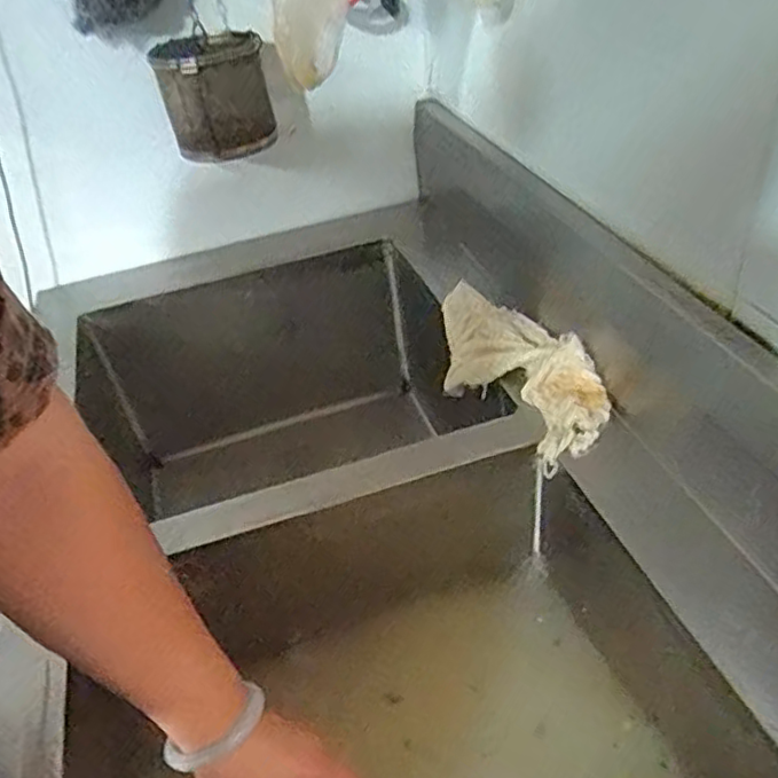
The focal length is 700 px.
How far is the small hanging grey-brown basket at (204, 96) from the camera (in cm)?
77.1
